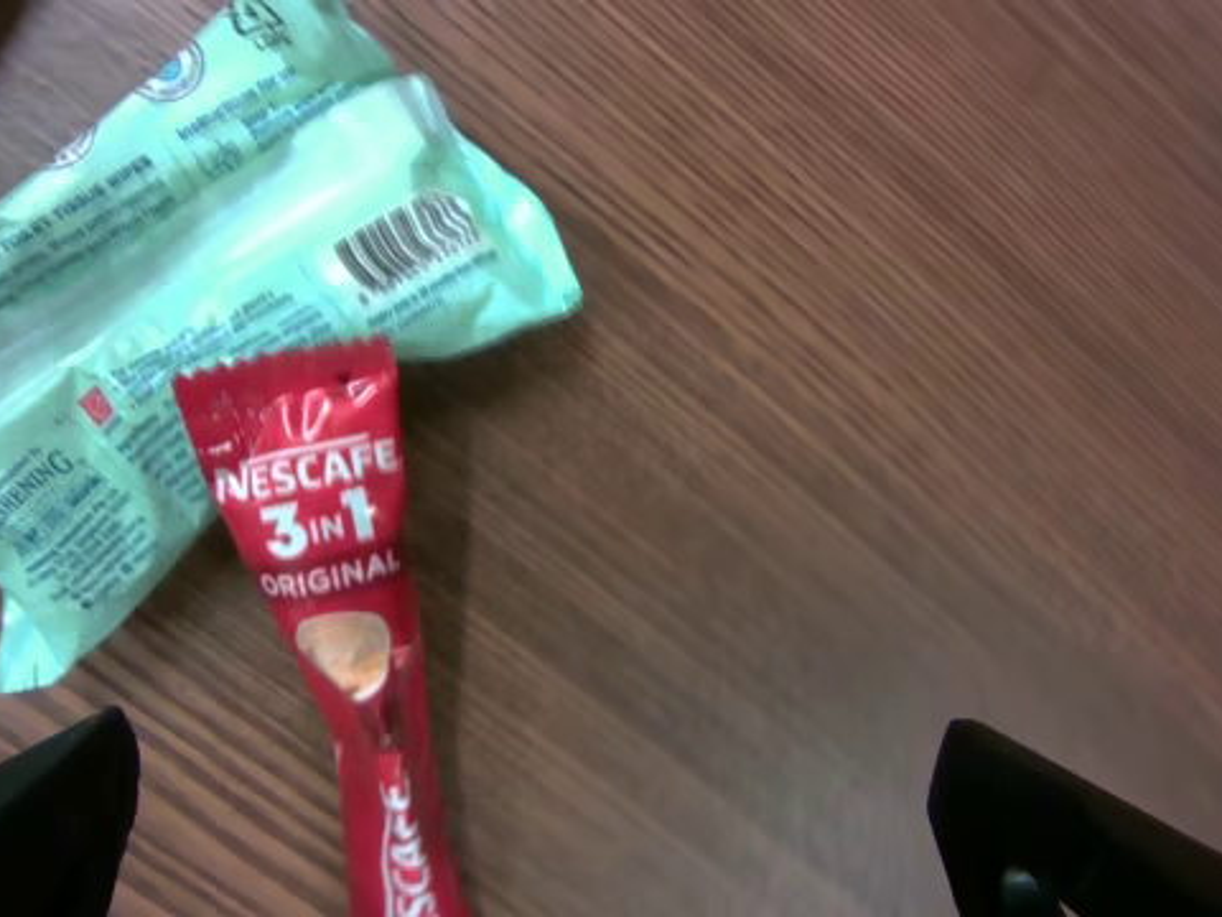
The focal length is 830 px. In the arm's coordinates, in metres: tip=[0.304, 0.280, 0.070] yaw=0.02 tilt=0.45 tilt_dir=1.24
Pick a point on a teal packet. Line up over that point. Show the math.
Teal packet: at (273, 212)
Going straight down, the gripper lands at: (472, 615)
Gap right in the picture: about -0.036 m
Gap up in the picture: about 0.074 m
Picture right, in the arm's axes = (cos(yaw), sin(yaw)) = (cos(0.02), sin(0.02)) = (1.000, 0.020)
Picture up, in the arm's axes = (-sin(yaw), cos(yaw)) = (-0.020, 1.000)
Move = gap right * picture right + gap up * picture up = -0.036 * (1.000, 0.020) + 0.074 * (-0.020, 1.000) = (-0.037, 0.073) m
New position = tip + move = (0.304, 0.280) + (-0.037, 0.073) = (0.267, 0.353) m
Distance to move = sqrt((-0.037)^2 + 0.073^2) = 0.082 m
Already lined up (within 0.02 m)? 0.082 >= 0.02, so no
